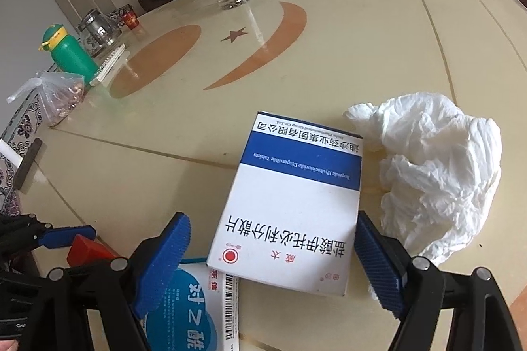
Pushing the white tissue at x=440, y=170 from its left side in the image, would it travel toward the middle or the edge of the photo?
the edge
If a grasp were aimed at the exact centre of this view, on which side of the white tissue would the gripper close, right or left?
left
